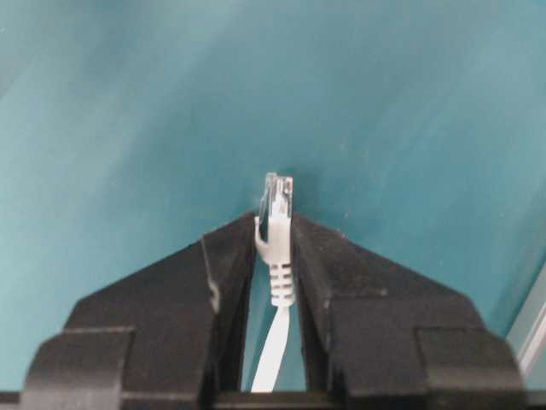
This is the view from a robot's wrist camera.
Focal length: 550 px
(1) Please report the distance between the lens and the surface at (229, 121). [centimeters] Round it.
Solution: 16 cm
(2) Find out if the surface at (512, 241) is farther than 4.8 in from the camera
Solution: yes
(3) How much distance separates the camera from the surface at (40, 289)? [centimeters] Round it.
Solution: 16 cm
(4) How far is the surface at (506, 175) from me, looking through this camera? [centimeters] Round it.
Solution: 18 cm
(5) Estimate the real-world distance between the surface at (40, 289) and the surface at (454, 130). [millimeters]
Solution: 132 mm
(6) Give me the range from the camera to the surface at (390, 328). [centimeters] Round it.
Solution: 8 cm
